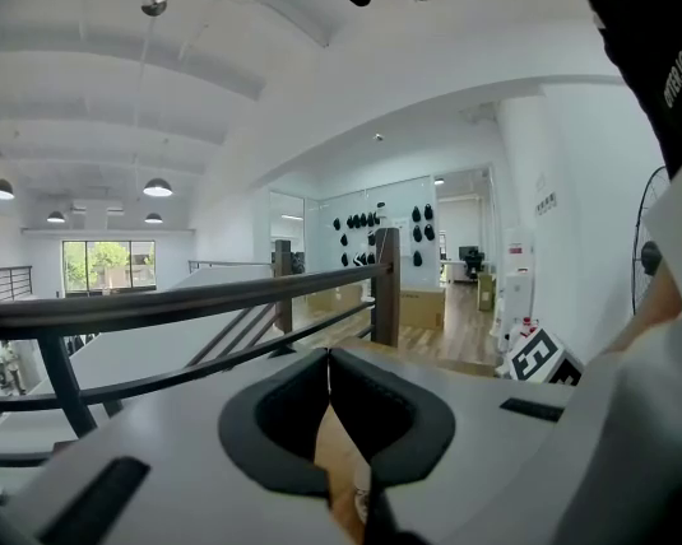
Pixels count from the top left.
[INFO] the spot at x=311, y=173 minus the spot at x=374, y=164 depth: 0.65 meters
[INFO] the spot at x=311, y=177 minus the spot at x=237, y=219 depth: 0.96 meters
[INFO] the spot at x=239, y=108 minus the spot at x=398, y=229 depth: 0.90 meters
[INFO] depth at the spot at x=459, y=345: 2.02 meters
